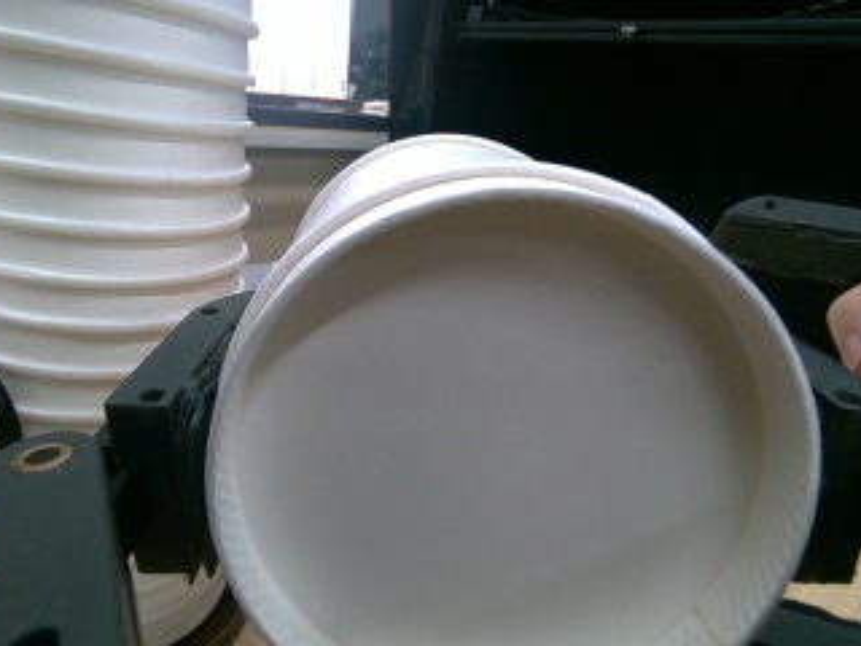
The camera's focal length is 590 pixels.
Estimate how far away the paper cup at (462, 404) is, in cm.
7.1
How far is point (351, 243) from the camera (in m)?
0.066
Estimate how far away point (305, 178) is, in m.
1.834
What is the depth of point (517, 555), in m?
0.076
